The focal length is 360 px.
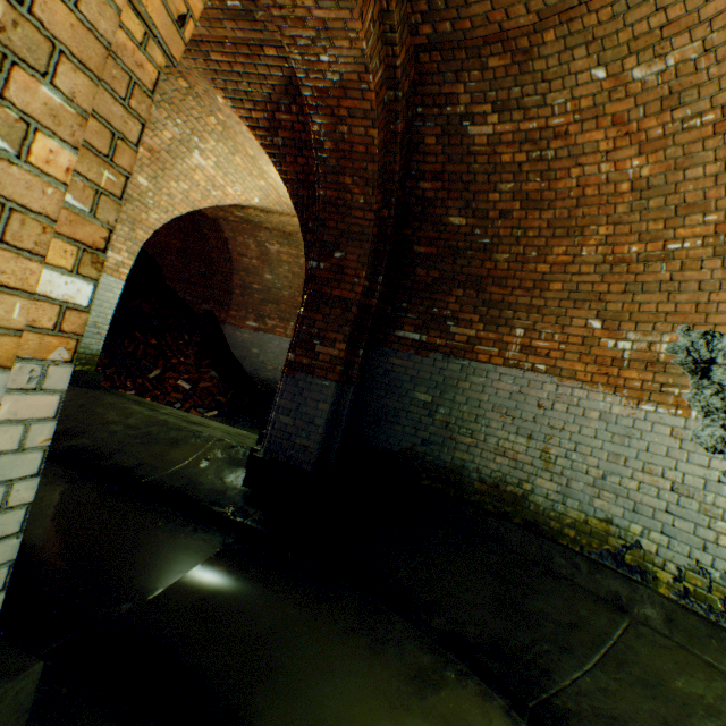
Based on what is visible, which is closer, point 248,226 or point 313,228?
point 313,228

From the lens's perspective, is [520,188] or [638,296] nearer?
[638,296]

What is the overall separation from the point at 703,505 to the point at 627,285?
6.66 ft

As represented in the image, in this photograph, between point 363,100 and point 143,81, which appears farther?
point 363,100

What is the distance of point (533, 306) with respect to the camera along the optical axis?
4.16m

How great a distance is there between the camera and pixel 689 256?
10.5ft

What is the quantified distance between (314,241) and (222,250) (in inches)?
281

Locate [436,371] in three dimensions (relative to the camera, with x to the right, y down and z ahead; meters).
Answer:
(0.93, 0.11, 4.64)

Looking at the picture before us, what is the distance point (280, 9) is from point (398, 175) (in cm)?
182

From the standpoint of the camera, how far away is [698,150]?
2906mm

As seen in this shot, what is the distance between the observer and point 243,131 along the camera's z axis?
502cm

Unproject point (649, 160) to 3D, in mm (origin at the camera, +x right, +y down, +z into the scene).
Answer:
(2484, -1756, 3148)

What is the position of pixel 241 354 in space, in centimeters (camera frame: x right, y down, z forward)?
(-363, -25, 1082)

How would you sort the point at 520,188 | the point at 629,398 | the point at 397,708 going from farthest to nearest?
the point at 520,188
the point at 629,398
the point at 397,708

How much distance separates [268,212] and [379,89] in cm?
544

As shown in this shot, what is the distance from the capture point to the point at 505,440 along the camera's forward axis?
13.7 ft

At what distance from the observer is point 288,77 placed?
3.94 metres

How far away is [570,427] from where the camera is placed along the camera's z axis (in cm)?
380

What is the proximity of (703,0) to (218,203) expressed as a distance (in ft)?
22.5

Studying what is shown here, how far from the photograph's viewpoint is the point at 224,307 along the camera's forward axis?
1101 centimetres

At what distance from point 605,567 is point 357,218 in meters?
4.24

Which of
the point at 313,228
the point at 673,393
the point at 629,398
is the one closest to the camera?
the point at 673,393

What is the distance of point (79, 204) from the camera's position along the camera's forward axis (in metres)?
1.09
